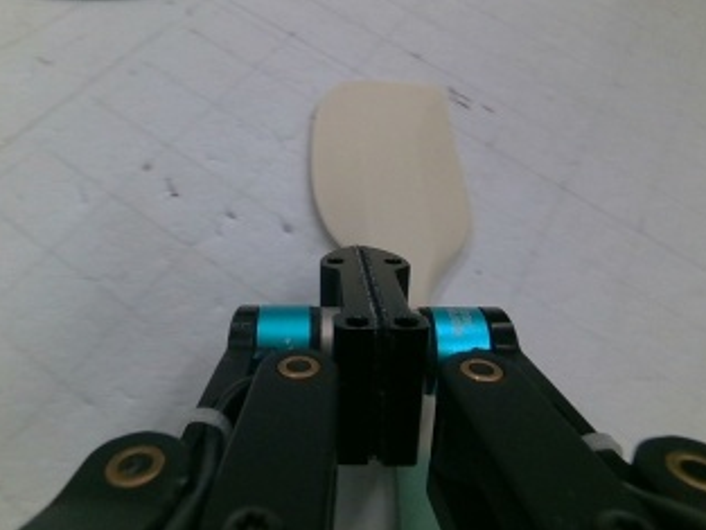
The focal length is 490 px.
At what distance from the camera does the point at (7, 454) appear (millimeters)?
86 millimeters

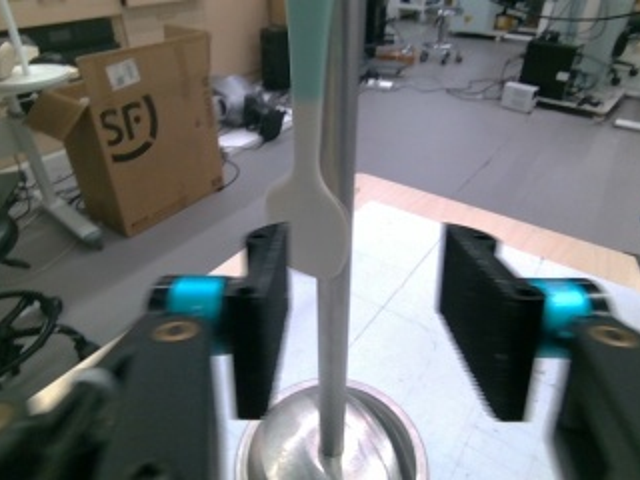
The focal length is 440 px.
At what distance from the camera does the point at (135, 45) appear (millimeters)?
2642 millimeters

